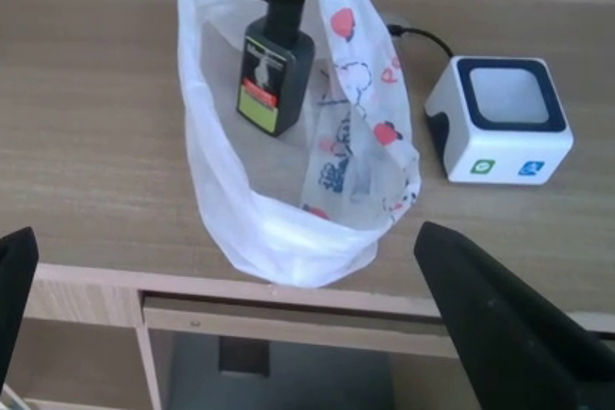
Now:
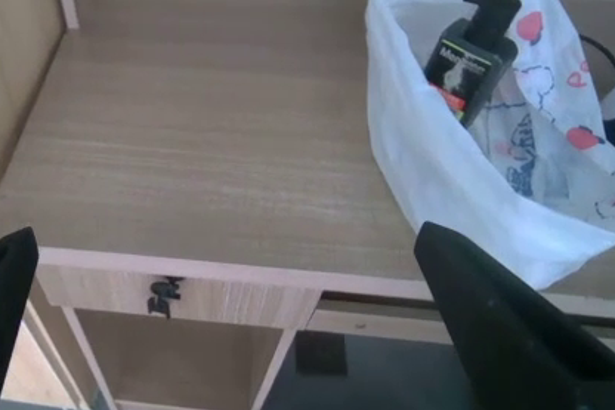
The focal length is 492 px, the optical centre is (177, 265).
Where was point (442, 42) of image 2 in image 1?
[247, 39]
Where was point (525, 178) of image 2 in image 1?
[340, 174]
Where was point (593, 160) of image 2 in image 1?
[392, 156]
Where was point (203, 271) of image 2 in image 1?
out of view
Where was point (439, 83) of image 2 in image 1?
[253, 79]
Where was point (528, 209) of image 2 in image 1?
[264, 204]
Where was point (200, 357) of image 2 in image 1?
[112, 356]
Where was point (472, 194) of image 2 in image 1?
[227, 190]
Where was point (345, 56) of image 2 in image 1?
hidden
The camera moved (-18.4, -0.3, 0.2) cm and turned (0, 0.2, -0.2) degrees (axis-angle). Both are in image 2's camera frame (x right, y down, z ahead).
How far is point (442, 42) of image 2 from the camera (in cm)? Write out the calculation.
Same point in image 1: (247, 39)
Lens distortion: small
Corrected for the turn = (247, 39) rotated by (0, -0.2, 0.2) degrees = (246, 39)
Shift in x = 246 − 442 = -196 px
Pixels from centre = 246 − 177 = 69 px
Depth = (focal length × move right − pixels from centre × move ahead) ÷ shift = (492 × (-18.4) − 69 × 0.2) ÷ (-196) = (-9052.8 − 13.8) ÷ (-196) = -9066.6 ÷ (-196) = 46.3 cm
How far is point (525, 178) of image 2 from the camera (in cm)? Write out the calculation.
Same point in image 1: (340, 174)
Lens distortion: small
Corrected for the turn = (340, 174) rotated by (0, -0.2, 0.2) degrees = (338, 175)
Shift in x = 338 − 525 = -187 px
Pixels from centre = 338 − 177 = 161 px
Depth = (focal length × move right − pixels from centre × move ahead) ÷ shift = (492 × (-18.4) − 161 × 0.2) ÷ (-187) = (-9052.8 − 32.2) ÷ (-187) = -9085 ÷ (-187) = 48.6 cm
